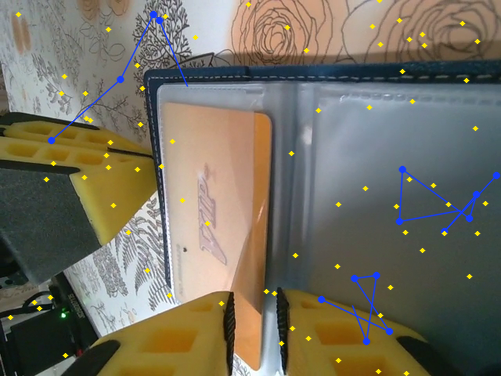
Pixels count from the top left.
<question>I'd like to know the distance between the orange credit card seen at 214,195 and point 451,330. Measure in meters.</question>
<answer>Approximately 0.074 m.</answer>
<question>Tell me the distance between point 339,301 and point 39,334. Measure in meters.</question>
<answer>I get 0.392 m.</answer>
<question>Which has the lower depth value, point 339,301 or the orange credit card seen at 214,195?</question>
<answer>Point 339,301 sits closer.</answer>
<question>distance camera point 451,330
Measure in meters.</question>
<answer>That's 0.065 m.</answer>
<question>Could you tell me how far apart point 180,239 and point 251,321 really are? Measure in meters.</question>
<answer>About 0.048 m, straight-line.</answer>
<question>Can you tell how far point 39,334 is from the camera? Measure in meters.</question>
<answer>I'd say 0.339 m.</answer>
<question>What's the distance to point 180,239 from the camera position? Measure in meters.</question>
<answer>Estimated at 0.132 m.</answer>
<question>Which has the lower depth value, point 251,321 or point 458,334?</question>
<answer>point 458,334</answer>
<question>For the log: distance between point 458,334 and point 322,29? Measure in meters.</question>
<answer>I get 0.075 m.</answer>
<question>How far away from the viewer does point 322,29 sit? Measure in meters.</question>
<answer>Approximately 0.075 m.</answer>
